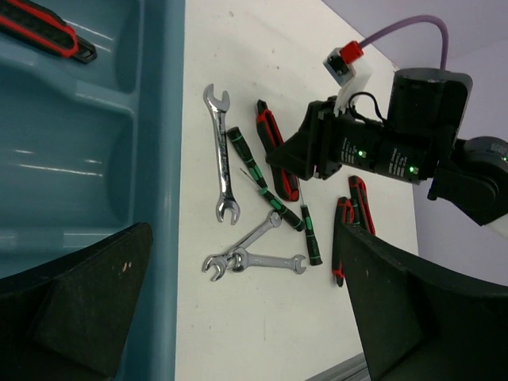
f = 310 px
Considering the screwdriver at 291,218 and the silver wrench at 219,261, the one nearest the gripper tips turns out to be the silver wrench.
